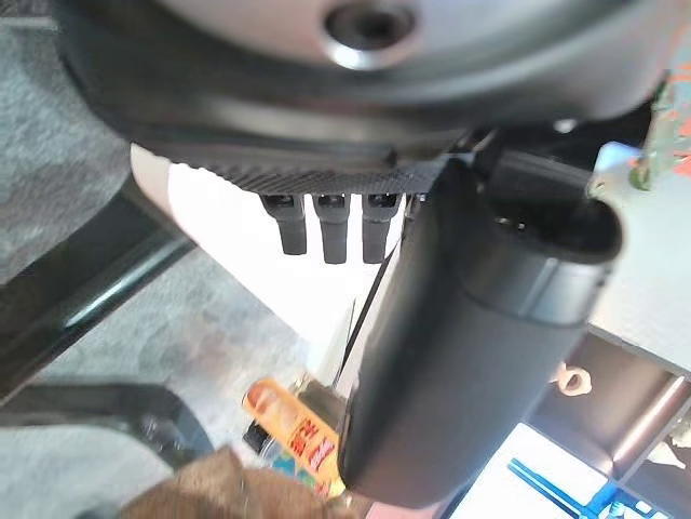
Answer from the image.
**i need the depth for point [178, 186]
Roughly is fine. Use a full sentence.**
The estimated depth of point [178, 186] from the camera is 24cm.

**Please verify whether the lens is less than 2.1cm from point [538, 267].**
Nope.

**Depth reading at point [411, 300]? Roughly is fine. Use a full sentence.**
The estimated depth of point [411, 300] from the camera is 7cm.

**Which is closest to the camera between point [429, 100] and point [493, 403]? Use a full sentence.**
Of point [429, 100] and point [493, 403], the shallower in depth is point [429, 100].

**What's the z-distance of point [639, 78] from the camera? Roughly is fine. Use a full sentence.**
The z-distance from the camera to point [639, 78] is 4cm.

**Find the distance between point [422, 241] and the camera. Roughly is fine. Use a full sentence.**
The image puts point [422, 241] at a depth of 7cm.

